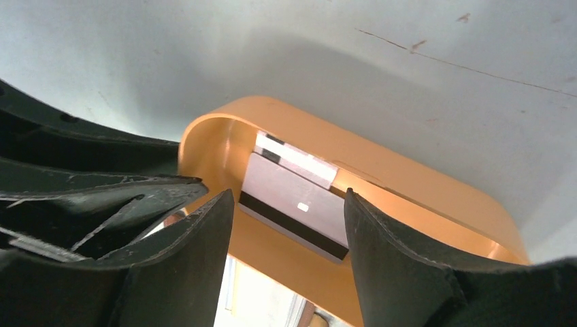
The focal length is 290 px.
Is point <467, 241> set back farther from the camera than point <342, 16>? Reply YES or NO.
YES
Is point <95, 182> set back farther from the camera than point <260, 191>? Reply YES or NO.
NO
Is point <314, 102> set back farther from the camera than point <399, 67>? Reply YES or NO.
YES
